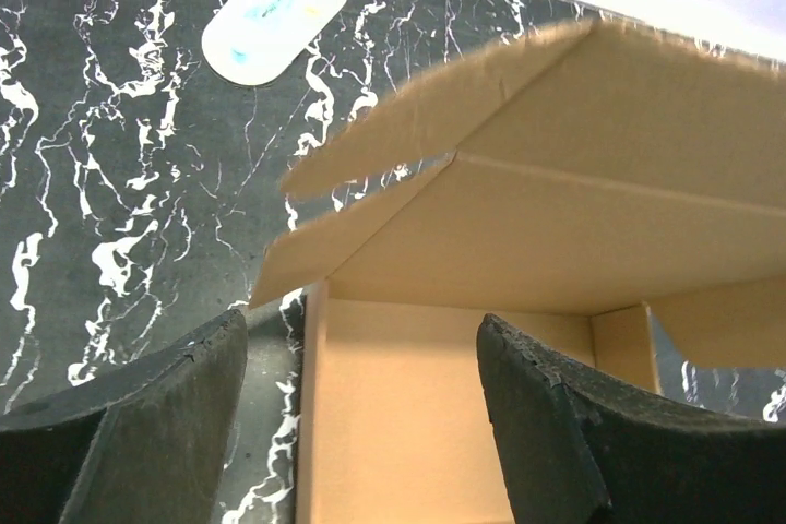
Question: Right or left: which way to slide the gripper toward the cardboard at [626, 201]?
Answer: Right.

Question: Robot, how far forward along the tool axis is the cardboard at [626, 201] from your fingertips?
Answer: 5.4 cm.

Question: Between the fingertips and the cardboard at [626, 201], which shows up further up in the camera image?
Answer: The cardboard at [626, 201].

